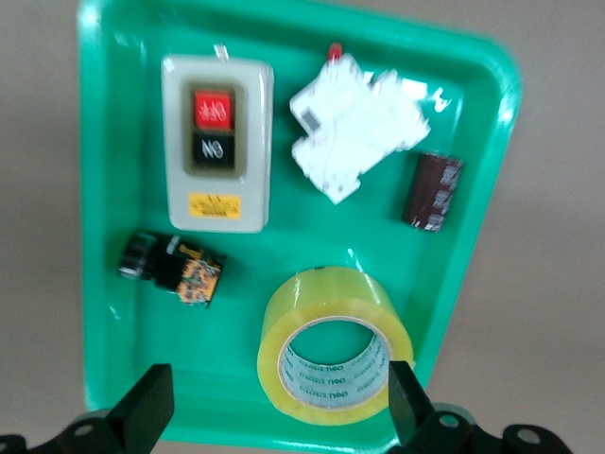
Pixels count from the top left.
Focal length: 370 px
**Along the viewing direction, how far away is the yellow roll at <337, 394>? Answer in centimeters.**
The camera is 28.6 centimeters from the yellow roll at <337, 394>.

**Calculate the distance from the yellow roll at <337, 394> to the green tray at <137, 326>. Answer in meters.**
Around 0.168 meters.

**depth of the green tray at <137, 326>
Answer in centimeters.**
29.4 centimeters, roughly.

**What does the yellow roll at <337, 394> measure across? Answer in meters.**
It measures about 0.109 meters.

